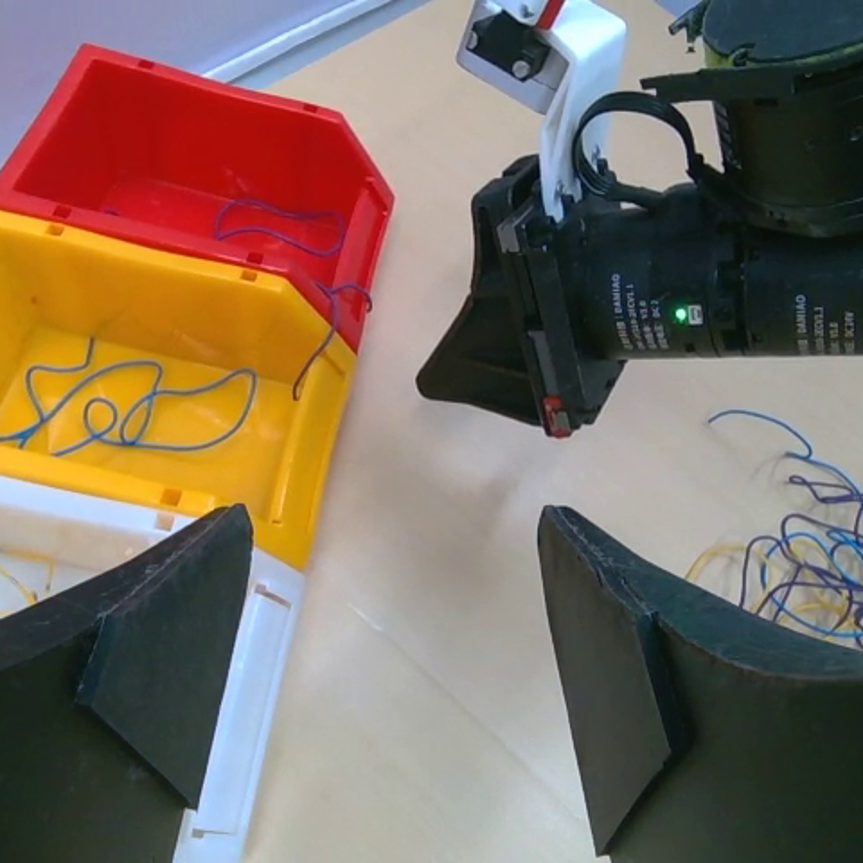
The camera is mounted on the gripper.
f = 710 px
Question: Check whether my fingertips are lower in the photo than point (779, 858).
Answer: no

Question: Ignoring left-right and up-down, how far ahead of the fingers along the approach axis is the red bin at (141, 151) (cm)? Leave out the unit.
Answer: 31.3

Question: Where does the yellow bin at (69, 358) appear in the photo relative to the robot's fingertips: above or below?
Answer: above

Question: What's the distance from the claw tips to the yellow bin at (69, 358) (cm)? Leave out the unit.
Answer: 28.9

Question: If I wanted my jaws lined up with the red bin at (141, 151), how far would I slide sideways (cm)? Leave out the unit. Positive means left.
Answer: 15.9

